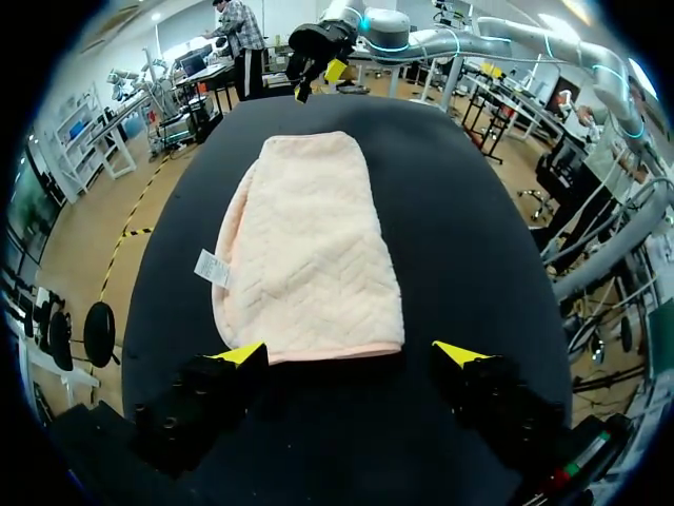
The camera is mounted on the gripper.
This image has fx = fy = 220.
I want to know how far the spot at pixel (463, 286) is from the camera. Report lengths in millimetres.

254 mm

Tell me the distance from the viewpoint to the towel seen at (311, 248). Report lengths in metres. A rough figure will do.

0.22 m

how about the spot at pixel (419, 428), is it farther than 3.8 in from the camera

yes

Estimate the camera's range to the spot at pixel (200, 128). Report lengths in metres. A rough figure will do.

1.45 m

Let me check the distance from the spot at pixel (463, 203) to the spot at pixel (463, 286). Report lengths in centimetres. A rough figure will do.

16 cm

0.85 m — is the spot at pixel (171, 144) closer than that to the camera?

no

